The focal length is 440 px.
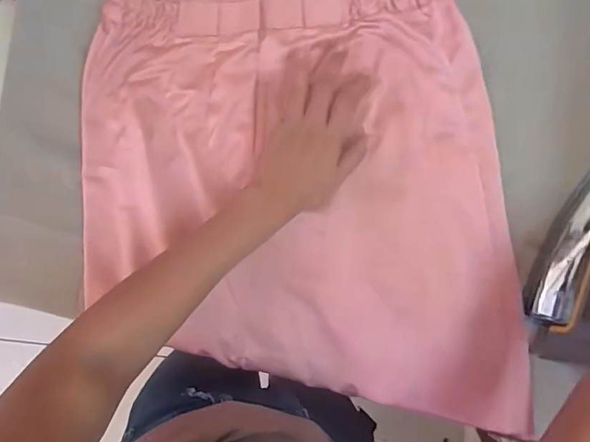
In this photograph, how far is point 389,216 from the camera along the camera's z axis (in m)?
0.459

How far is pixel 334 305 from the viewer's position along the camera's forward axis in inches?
18.29

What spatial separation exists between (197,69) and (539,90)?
0.344 m

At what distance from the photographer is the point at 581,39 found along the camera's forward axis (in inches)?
17.89

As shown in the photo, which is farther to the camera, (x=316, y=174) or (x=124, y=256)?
(x=124, y=256)

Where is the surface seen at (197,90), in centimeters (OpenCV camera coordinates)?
(-10.7, -14.1, 46.4)

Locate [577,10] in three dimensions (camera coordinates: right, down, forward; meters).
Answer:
(0.261, -0.199, 0.451)

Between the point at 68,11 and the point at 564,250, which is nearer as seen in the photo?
the point at 564,250

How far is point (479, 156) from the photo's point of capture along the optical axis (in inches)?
18.04

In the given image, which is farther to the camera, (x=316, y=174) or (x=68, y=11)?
(x=68, y=11)

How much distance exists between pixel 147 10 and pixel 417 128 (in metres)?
0.308

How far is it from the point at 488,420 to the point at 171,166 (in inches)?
16.13

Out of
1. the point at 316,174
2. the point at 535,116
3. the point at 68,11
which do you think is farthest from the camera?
the point at 68,11

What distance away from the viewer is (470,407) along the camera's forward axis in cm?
46.7

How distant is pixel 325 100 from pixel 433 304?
0.758ft

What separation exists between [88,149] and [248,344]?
28.0 centimetres

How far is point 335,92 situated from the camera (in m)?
0.427

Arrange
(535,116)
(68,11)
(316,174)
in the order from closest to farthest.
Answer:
(316,174) → (535,116) → (68,11)

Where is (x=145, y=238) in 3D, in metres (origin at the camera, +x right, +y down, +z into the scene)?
(-0.164, 0.019, 0.461)

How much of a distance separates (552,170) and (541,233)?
6.3cm

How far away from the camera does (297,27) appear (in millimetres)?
458

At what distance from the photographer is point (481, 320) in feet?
1.526

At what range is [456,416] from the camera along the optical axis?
0.469 meters
